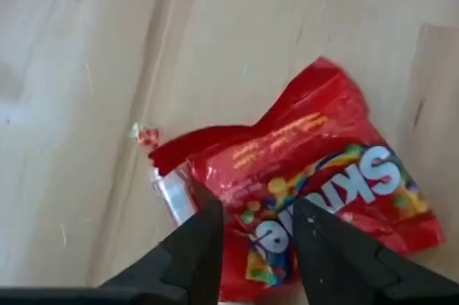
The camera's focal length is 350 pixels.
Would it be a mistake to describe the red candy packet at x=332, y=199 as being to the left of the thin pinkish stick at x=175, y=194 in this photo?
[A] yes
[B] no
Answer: A
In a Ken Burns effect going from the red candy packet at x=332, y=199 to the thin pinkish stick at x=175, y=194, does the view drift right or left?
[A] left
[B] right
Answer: A
